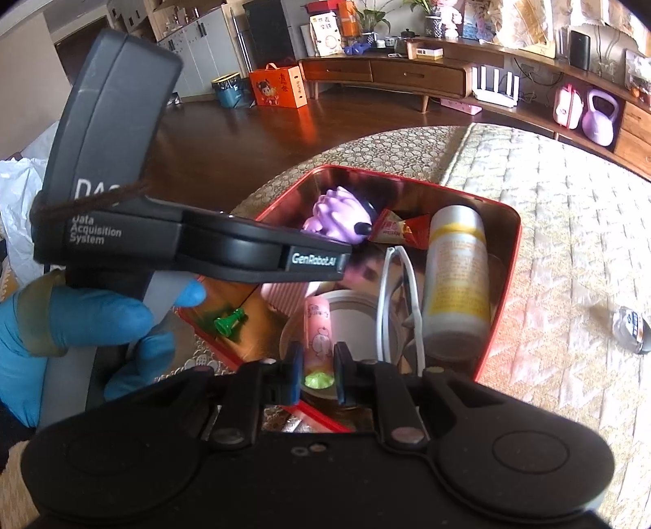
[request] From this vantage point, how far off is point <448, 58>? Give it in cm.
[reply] About 120.7 cm
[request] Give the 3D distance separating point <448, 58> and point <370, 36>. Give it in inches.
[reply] About 23.3 in
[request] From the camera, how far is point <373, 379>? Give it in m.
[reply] About 0.088 m
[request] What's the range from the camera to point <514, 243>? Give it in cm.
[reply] About 17.1 cm
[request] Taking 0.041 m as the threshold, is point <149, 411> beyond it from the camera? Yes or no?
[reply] Yes
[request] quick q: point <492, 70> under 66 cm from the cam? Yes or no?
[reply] No
